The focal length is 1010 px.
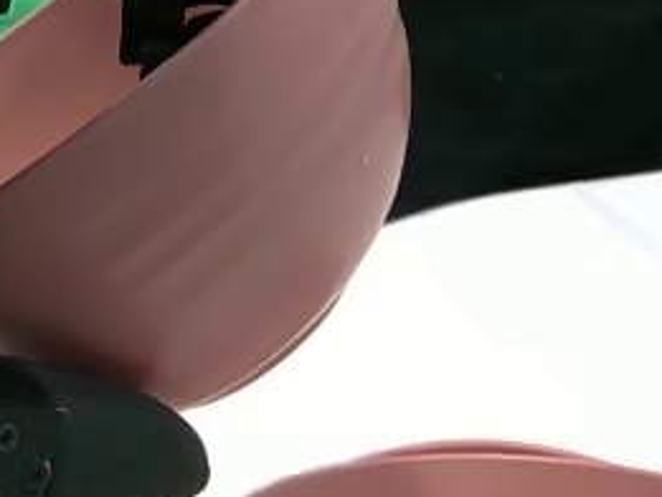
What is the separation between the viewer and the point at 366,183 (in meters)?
0.14

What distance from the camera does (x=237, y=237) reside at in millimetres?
130

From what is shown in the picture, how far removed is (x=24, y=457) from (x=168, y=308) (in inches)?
1.12

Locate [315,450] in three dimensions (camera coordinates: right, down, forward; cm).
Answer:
(-0.7, 7.2, 37.2)

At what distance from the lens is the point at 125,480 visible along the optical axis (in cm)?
12.4

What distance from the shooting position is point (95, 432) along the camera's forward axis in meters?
0.12

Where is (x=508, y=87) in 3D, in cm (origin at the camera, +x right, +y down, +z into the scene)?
(13.9, -12.9, 81.8)

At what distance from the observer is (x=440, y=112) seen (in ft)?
2.63

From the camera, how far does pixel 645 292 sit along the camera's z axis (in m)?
0.48

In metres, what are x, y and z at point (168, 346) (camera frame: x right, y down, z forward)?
(-0.022, 0.013, 0.133)

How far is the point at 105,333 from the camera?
12.8 centimetres

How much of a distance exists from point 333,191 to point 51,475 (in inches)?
2.09

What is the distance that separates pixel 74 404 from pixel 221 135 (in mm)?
36

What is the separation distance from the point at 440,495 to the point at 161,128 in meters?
0.17

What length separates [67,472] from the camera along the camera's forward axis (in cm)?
11.5

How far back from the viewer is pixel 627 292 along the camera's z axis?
477mm

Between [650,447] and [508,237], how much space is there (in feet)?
0.58
